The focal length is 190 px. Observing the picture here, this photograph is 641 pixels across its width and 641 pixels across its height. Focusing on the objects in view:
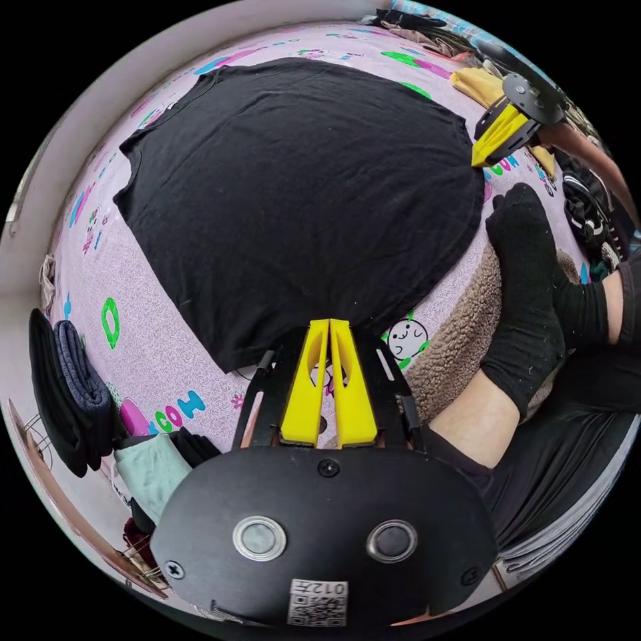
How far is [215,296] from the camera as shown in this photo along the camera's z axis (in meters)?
0.20

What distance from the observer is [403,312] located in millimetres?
204

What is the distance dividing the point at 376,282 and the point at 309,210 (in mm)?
112

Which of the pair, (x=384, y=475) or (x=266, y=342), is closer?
(x=384, y=475)

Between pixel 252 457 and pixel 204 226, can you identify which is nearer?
pixel 252 457

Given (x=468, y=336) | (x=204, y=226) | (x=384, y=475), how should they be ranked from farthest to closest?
(x=204, y=226)
(x=468, y=336)
(x=384, y=475)

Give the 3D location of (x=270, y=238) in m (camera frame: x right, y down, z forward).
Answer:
(-0.059, -0.098, 0.197)

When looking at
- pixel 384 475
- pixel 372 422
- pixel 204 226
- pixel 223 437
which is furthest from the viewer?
pixel 223 437

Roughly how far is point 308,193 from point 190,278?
0.600 feet

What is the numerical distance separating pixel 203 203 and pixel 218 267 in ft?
0.35

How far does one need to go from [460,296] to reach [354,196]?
17.5 cm

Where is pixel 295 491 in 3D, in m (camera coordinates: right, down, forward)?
(-0.008, 0.046, 0.040)

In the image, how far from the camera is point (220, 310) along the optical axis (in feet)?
0.66

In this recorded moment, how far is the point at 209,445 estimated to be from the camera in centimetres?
22.5

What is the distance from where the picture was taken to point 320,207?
19.1 centimetres

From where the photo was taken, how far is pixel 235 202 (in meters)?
0.20

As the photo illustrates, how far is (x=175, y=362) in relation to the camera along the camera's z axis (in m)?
0.23

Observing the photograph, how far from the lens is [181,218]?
7.89 inches

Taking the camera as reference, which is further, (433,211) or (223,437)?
(223,437)

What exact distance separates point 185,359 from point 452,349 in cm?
33.7

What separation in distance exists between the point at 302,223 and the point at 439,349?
0.664 feet

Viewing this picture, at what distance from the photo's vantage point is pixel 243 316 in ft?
0.67

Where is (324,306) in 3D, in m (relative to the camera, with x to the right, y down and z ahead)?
(0.002, -0.021, 0.203)
